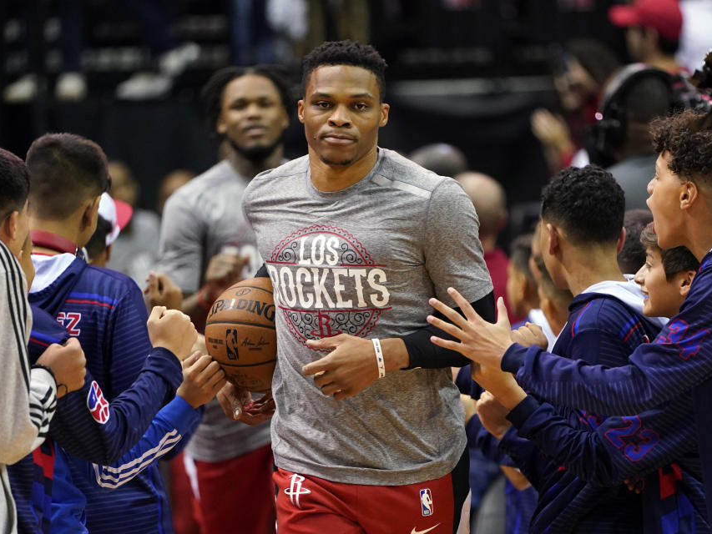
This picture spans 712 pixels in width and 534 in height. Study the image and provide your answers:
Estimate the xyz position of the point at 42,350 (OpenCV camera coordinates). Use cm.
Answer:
(-90, 24, 614)

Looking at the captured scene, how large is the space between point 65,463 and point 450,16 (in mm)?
15205

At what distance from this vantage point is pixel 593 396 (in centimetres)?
636

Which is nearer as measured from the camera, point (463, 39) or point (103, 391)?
point (103, 391)

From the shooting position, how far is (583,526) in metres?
6.95

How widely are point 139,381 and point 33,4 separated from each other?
13.1 metres

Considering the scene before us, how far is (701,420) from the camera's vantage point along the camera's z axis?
6.24 meters

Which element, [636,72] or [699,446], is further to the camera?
[636,72]

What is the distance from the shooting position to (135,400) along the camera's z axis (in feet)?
21.5

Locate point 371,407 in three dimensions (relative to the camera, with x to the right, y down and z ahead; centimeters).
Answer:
(5, 48, 720)

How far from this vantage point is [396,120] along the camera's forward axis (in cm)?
1999

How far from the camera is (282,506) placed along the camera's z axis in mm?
7350

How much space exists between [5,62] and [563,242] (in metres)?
13.1

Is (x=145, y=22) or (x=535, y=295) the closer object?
(x=535, y=295)

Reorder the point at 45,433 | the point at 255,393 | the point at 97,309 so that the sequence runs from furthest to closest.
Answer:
1. the point at 255,393
2. the point at 97,309
3. the point at 45,433

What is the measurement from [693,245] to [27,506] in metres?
2.19

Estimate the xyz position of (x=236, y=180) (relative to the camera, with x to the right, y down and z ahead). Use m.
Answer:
(-0.62, -0.45, 11.04)

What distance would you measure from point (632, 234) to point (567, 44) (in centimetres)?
1095

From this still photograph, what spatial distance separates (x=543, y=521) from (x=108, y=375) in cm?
154

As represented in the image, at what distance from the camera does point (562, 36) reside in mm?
21307

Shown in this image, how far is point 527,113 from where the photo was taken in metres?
20.2

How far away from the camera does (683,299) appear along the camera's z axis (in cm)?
690

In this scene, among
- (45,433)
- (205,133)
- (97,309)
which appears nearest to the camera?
(45,433)
